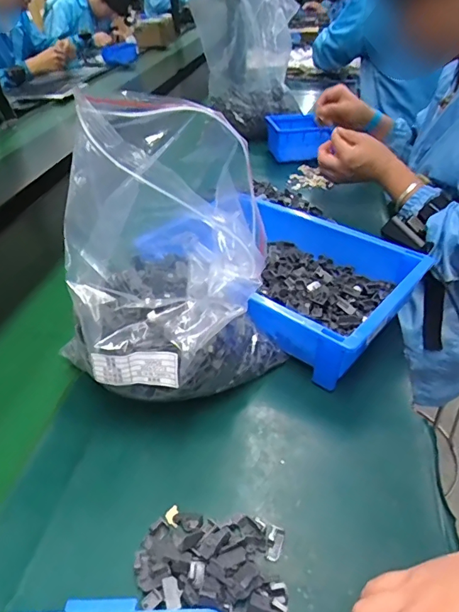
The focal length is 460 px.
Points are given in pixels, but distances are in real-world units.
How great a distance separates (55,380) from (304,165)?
2.320 ft

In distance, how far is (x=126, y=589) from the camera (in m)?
0.320

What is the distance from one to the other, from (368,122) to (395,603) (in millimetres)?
824

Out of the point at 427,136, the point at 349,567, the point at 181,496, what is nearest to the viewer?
the point at 349,567

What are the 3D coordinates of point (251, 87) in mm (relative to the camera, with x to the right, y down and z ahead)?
(53, -539, 1135)

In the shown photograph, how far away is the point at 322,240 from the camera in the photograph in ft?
2.076

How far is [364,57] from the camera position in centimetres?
132.5

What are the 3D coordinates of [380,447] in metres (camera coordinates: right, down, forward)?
(0.141, 0.132, 0.431)

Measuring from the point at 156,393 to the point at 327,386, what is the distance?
180mm

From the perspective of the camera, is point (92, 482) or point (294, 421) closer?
point (92, 482)

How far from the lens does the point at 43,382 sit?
48.5 centimetres

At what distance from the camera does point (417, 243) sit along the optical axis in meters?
0.683

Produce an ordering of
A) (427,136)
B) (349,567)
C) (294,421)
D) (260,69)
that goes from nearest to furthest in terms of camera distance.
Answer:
1. (349,567)
2. (294,421)
3. (427,136)
4. (260,69)

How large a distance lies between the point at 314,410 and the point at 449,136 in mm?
487

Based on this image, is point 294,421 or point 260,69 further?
point 260,69

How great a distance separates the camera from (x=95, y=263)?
36.8 cm

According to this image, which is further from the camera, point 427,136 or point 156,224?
point 427,136

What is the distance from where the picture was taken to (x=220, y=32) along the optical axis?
1065 millimetres

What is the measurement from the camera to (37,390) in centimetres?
47.5

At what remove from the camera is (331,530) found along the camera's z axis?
0.360m

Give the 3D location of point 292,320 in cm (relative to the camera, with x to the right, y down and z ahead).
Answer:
(6.3, 1.4, 46.2)

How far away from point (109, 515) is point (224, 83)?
3.473ft

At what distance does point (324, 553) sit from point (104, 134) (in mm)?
350
